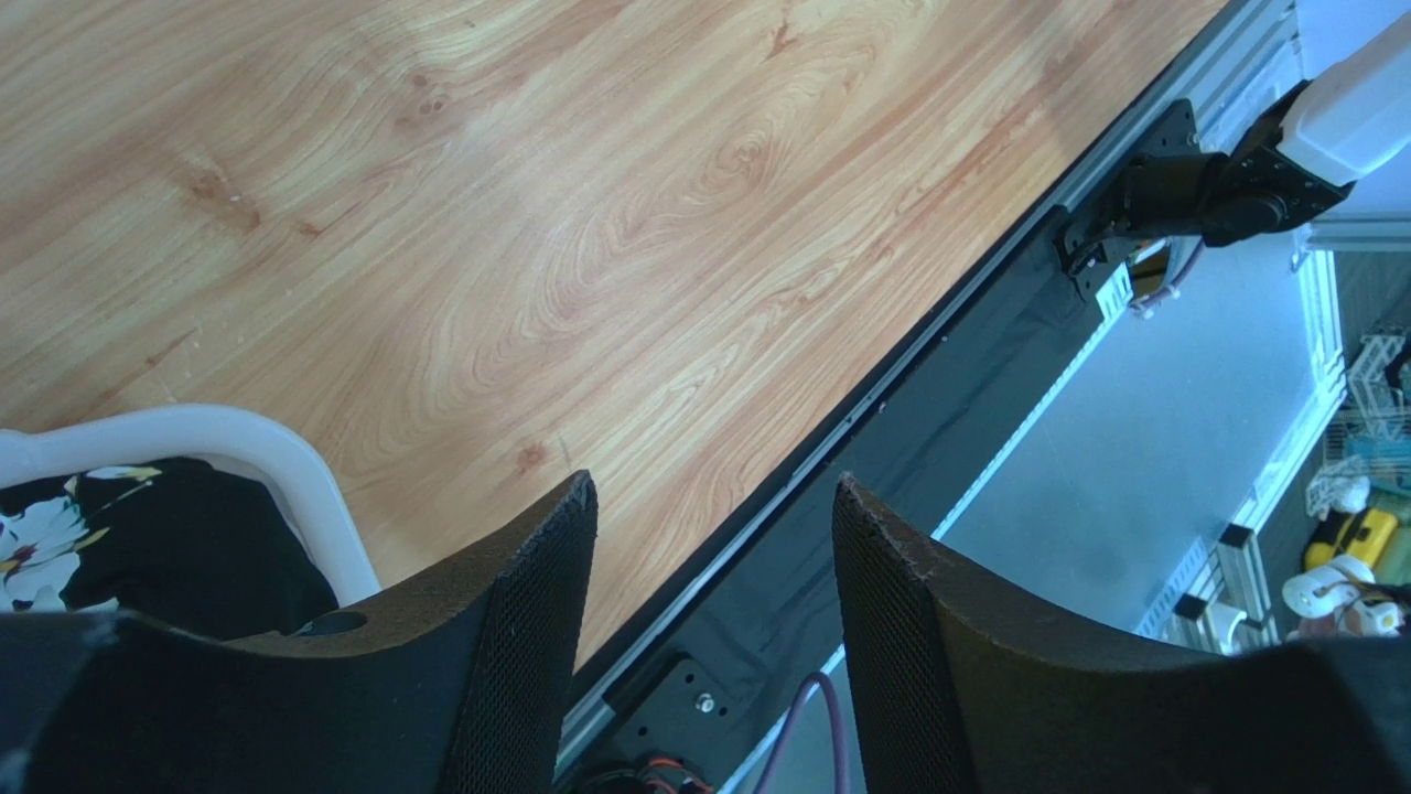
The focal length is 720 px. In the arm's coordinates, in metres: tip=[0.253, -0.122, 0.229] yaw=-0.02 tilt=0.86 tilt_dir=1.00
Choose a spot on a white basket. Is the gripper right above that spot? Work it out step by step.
White basket: pixel (282, 455)
Where the gripper would land: (471, 370)
Gap right in the image ≈ -0.078 m
Gap up in the image ≈ -0.009 m
Image right, in the arm's axes = (cos(yaw), sin(yaw)) = (cos(-0.02), sin(-0.02)) = (1.000, -0.020)
Image up, in the arm's axes = (-sin(yaw), cos(yaw)) = (0.020, 1.000)
Move = gap right · image right + gap up · image up = -0.078 · (1.000, -0.020) + (-0.009) · (0.020, 1.000) = (-0.078, -0.007) m
Goal = tip + move = (0.253, -0.122) + (-0.078, -0.007) = (0.175, -0.129) m
Length of the move = √((-0.078)² + (-0.007)²) = 0.078 m
Lined up (within 0.02 m)? 0.078 ≥ 0.02, so no
